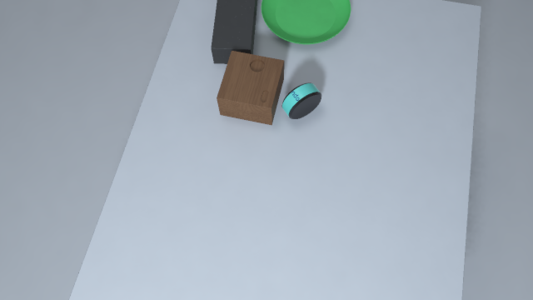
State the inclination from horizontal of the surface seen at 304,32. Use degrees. 0
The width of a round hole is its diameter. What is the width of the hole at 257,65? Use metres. 0.03
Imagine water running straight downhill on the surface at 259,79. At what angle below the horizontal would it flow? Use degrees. 0
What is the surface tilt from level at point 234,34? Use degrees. 0
